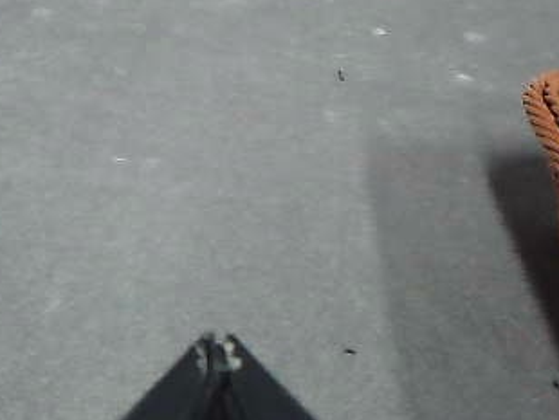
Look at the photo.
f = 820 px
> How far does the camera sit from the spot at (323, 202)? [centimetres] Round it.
39 cm
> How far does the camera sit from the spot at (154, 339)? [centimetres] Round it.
30 cm
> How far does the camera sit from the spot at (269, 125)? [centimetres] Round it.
44 cm
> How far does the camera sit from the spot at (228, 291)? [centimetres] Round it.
33 cm
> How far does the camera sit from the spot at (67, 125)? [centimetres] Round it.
43 cm
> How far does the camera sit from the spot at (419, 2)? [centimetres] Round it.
62 cm
